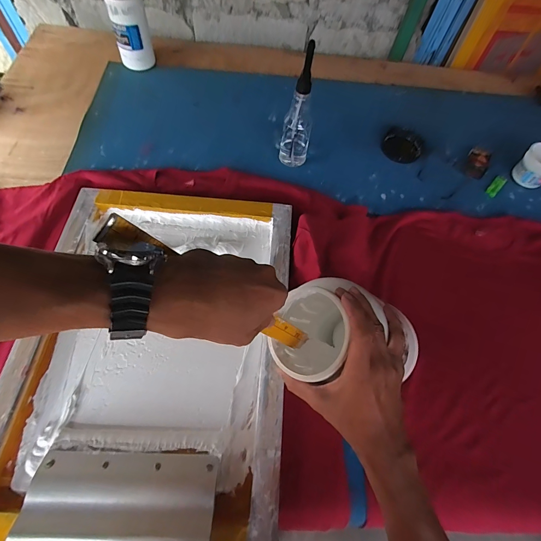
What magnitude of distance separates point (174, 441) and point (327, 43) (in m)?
1.31

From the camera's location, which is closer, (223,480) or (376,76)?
(223,480)

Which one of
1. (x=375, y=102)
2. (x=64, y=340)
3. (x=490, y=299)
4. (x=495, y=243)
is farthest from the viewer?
(x=375, y=102)

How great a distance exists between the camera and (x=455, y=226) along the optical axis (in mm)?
718

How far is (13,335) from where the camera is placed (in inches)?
6.72

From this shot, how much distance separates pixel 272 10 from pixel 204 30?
250 millimetres

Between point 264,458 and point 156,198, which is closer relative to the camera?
point 264,458

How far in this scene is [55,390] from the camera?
1.728 ft

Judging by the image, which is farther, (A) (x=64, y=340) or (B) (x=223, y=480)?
(A) (x=64, y=340)

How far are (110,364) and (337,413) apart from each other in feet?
1.37

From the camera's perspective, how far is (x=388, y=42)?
3.663 feet

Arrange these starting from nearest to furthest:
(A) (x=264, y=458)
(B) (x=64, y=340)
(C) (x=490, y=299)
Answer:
1. (A) (x=264, y=458)
2. (B) (x=64, y=340)
3. (C) (x=490, y=299)

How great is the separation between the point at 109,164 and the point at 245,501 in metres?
0.76

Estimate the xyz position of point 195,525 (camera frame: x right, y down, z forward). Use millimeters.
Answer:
(-100, 340, 415)

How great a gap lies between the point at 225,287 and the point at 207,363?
1.174 ft

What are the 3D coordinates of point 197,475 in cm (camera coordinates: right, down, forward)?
(-10.7, 29.8, 45.2)

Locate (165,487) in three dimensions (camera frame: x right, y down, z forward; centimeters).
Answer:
(-15.0, 30.9, 44.3)

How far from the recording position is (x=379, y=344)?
0.33 metres

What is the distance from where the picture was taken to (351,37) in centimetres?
111.0

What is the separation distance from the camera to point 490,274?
2.166 feet

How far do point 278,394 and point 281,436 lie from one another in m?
0.06

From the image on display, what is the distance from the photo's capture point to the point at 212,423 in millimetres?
508

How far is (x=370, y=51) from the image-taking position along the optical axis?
3.766 feet
